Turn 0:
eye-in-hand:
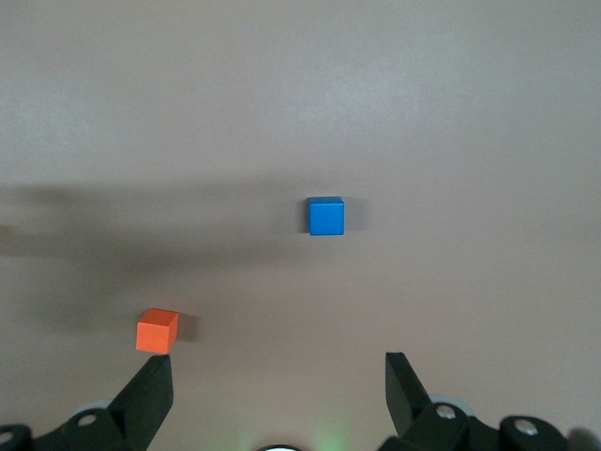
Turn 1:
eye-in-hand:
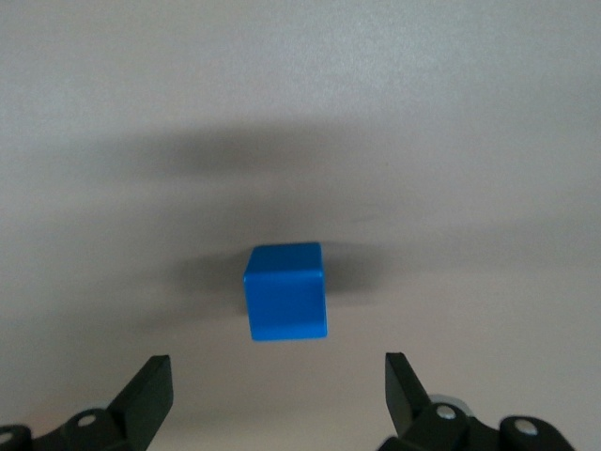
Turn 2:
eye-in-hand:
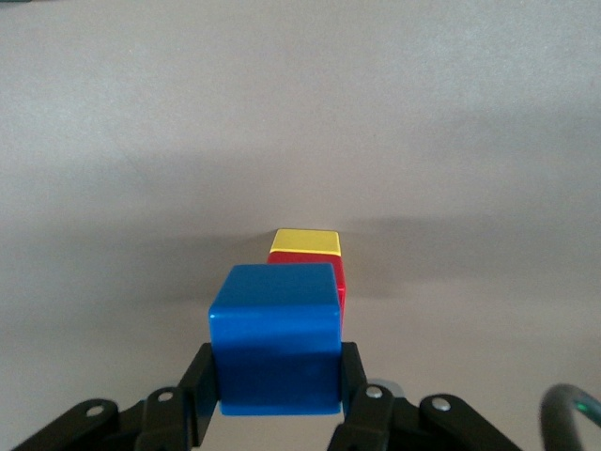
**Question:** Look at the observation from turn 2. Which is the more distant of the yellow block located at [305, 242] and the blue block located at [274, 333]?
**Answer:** The yellow block.

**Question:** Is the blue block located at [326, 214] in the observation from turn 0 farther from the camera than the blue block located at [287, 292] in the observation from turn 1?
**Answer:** Yes.

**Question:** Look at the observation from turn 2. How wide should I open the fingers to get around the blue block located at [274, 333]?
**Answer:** 4.9 centimetres.

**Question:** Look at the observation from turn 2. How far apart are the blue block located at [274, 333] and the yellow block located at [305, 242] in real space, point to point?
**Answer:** 13.5 centimetres.

